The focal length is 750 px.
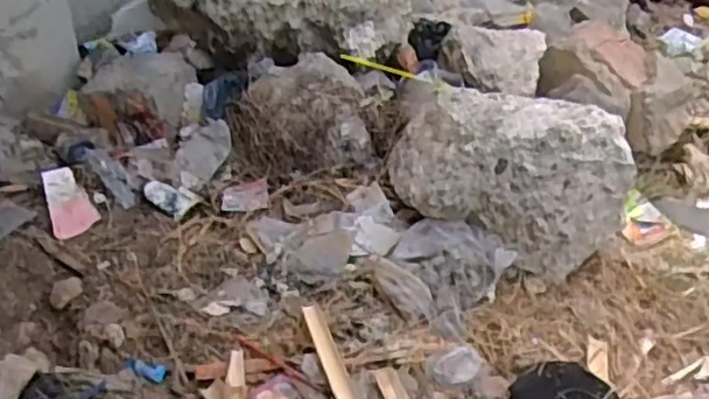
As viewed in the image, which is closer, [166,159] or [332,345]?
[332,345]

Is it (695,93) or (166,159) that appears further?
(695,93)

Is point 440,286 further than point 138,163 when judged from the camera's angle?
No

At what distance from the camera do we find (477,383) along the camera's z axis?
0.956 metres

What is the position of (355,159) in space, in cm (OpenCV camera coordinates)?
(0.1, -6.4, 120.1)

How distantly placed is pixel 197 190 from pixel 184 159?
3.22 inches

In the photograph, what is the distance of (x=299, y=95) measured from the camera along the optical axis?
122.9 centimetres

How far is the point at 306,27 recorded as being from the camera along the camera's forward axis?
1317 millimetres

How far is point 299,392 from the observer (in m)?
0.923

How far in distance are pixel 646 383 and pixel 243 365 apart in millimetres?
524

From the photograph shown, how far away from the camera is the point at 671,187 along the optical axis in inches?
49.17

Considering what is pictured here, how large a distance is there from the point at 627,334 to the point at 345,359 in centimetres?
39.5

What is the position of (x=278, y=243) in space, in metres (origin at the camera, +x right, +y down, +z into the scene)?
(-0.113, 0.065, 1.114)

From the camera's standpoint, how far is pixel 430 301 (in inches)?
40.42

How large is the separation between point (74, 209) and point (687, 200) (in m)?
0.976

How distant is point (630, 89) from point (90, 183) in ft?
2.936

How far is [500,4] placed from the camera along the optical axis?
1.640m

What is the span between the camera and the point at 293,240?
111.8 cm

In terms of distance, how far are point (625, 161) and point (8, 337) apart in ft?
2.767

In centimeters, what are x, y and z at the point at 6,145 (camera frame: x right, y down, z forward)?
(-57.9, -9.0, 125.4)

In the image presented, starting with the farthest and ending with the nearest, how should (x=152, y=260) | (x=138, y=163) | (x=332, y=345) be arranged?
(x=138, y=163) > (x=152, y=260) > (x=332, y=345)

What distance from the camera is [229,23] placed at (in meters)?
1.282

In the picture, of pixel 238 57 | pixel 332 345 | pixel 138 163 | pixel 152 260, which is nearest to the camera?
pixel 332 345
